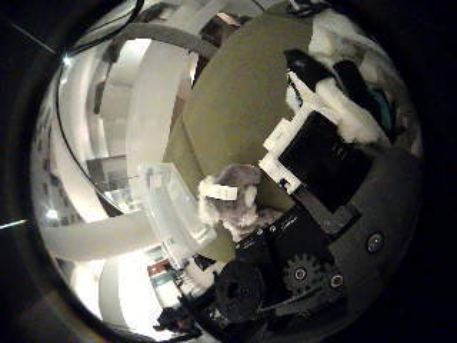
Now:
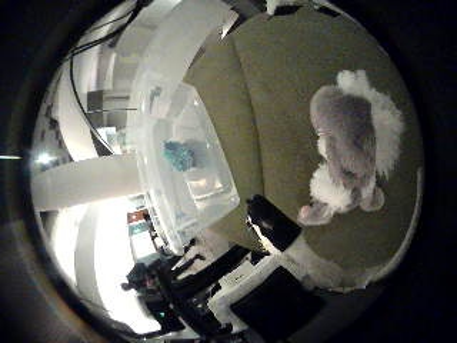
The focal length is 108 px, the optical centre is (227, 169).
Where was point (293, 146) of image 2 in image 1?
hidden
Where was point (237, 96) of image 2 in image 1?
[196, 171]
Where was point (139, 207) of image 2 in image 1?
[158, 259]
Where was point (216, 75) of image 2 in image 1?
[182, 155]
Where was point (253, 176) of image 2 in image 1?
hidden
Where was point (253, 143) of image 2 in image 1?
hidden
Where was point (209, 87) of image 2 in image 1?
[181, 164]
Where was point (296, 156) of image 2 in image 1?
hidden
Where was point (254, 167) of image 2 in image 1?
hidden
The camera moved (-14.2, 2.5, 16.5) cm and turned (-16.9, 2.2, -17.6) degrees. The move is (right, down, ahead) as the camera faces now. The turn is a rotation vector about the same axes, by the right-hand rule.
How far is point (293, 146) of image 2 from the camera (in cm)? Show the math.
In image 1: hidden, so can't triangulate
Depth by eye ≈ 16.8 cm
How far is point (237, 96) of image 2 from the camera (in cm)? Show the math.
In image 1: (196, 171)
Lens distortion: too large to triangulate
Depth by eye ≈ 22.9 cm
